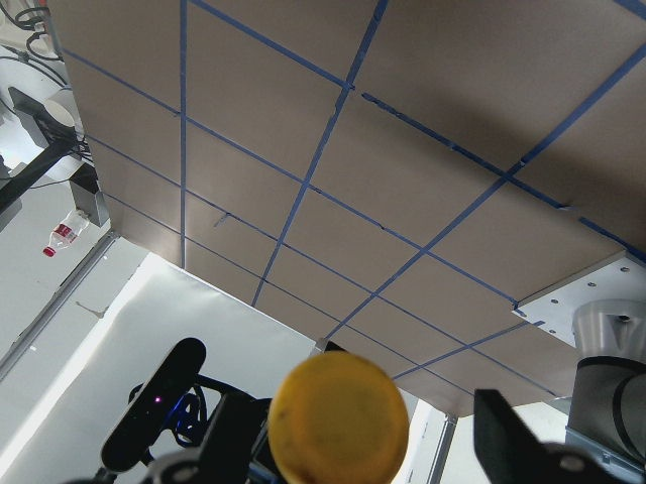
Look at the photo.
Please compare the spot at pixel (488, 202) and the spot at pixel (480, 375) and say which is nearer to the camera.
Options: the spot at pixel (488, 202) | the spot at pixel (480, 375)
the spot at pixel (488, 202)
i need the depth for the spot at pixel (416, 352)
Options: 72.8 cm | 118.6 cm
118.6 cm
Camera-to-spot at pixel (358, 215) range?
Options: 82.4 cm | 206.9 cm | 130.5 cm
82.4 cm
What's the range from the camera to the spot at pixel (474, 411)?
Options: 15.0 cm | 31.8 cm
15.0 cm
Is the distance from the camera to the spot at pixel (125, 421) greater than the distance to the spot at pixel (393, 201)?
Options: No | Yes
No
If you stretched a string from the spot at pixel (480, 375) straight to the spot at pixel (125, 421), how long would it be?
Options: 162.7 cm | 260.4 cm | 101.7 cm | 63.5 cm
101.7 cm
